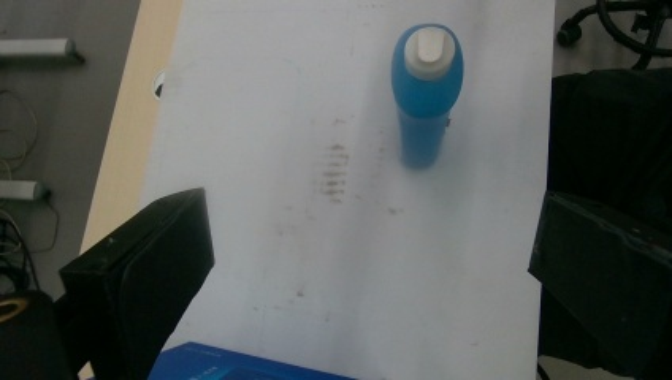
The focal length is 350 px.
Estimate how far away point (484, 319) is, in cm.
36.3
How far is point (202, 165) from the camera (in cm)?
45.6
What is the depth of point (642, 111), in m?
0.441
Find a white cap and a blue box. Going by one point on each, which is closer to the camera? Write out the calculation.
White cap: at (430, 43), depth ≈ 21.9 cm
Blue box: at (192, 361), depth ≈ 35.6 cm
Depths: 21.9 < 35.6
Closer to the camera: white cap
